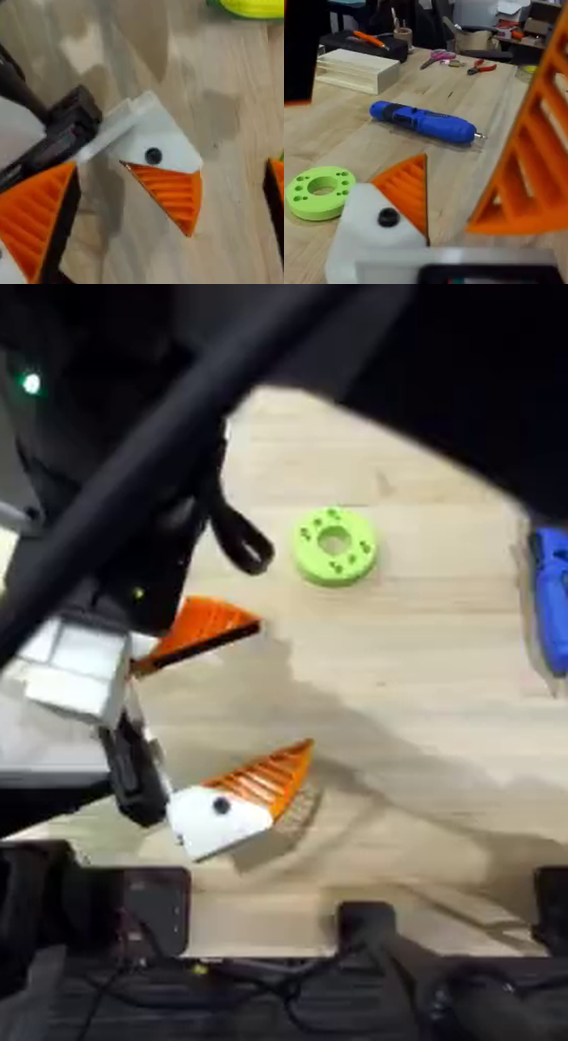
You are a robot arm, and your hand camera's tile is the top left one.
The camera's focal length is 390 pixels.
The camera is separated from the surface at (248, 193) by 17.4 inches.
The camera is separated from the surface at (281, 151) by 16.8 inches.
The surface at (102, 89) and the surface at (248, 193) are 8.0 inches apart.
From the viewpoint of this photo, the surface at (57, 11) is 14.6 inches away.
